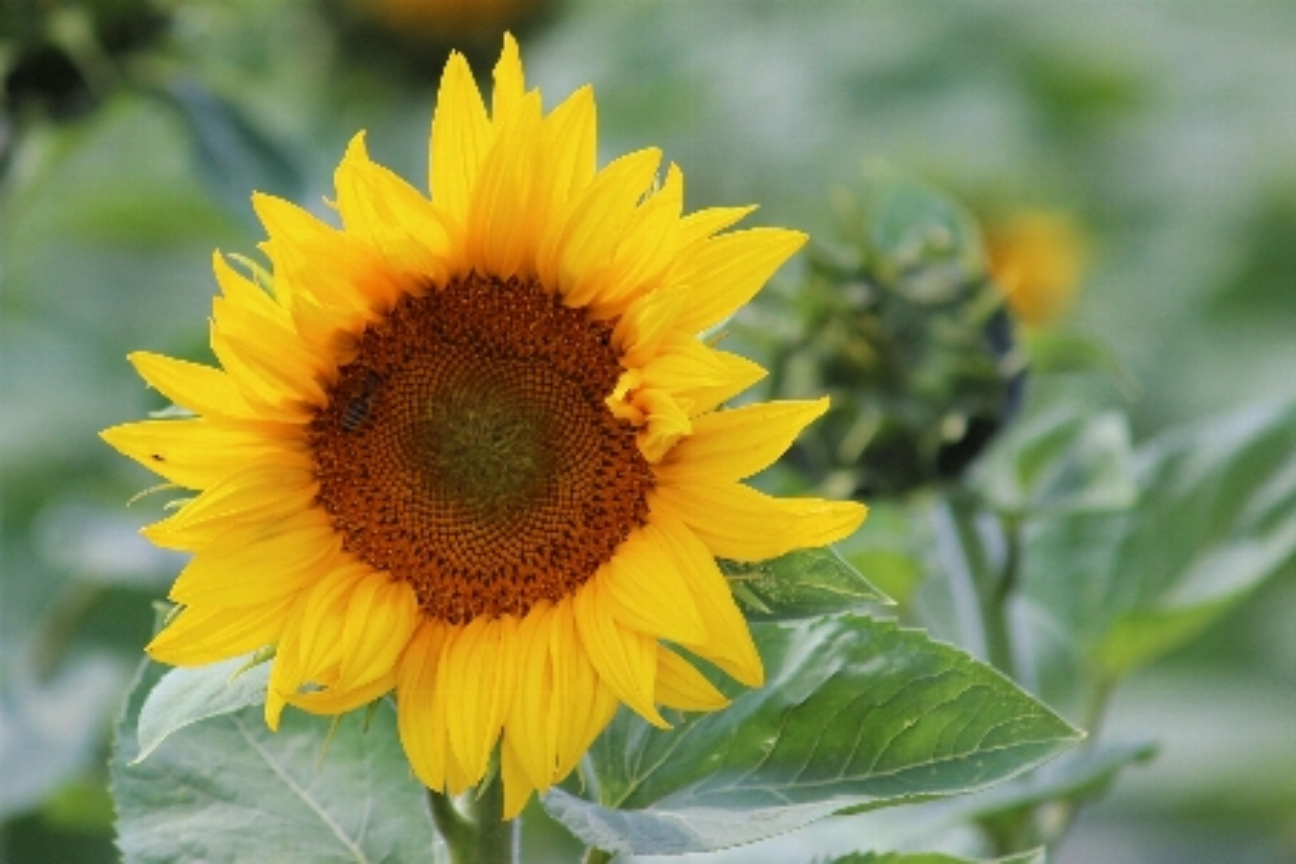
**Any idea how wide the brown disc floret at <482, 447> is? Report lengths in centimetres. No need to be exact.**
8

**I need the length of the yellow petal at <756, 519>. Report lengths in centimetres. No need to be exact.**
5

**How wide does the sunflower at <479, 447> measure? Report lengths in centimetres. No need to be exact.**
16

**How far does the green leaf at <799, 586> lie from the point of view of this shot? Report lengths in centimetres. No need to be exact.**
78

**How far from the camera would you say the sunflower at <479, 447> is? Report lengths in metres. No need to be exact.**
0.83

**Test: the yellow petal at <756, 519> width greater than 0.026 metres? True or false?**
False.

